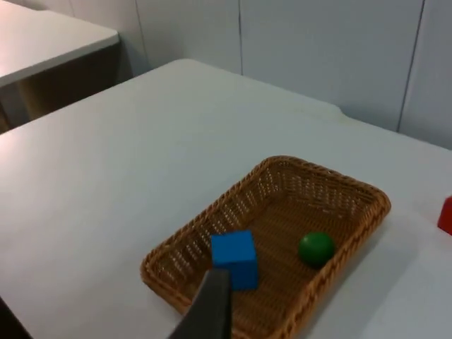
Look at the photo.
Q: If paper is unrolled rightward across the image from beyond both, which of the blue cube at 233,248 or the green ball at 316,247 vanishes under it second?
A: The green ball.
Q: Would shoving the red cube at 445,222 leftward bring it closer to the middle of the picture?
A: Yes.
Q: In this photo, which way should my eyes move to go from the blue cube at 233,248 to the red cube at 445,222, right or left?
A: Right.
